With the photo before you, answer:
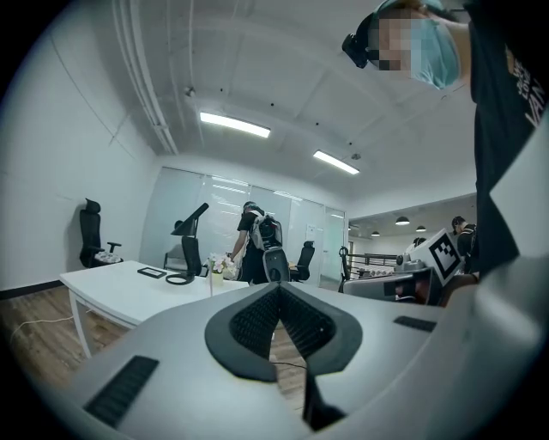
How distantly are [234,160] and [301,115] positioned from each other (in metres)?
1.870

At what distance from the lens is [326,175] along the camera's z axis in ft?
12.581

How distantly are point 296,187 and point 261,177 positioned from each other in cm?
98.7

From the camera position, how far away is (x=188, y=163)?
8.472ft

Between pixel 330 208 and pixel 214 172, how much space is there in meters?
3.351

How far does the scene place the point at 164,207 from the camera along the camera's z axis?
2.281 m

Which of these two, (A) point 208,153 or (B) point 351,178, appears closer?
(A) point 208,153

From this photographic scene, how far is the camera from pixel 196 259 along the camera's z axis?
1.591 m

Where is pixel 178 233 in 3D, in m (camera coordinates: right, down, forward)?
(-0.562, 0.080, 0.647)

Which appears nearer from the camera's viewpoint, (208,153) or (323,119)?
(323,119)

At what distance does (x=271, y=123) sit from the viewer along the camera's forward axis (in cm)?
250.4

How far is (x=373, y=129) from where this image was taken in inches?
85.05

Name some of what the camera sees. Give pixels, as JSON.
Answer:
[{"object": "cup", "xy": [211, 281]}]

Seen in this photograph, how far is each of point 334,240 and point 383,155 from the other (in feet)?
9.199

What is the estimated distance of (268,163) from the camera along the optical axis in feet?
10.666

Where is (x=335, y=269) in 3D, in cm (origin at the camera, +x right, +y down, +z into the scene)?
(182.8, 151.9, 360.2)

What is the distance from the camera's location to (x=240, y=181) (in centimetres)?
295.2

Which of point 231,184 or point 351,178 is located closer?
point 231,184
